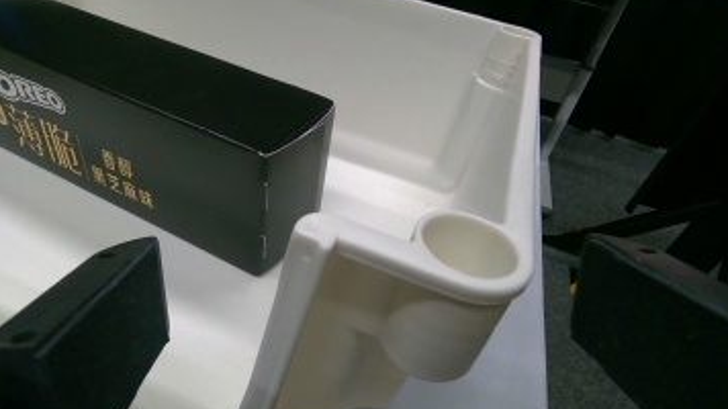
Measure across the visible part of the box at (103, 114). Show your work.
Actual size ~ 6.9 cm
Endpoints: (78, 185), (134, 29)
Size in pixels = sqrt((134 - 78)**2 + (185 - 29)**2) = 166 px
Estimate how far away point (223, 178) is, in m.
0.143
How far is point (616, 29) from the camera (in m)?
1.834
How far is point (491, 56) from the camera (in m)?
0.207
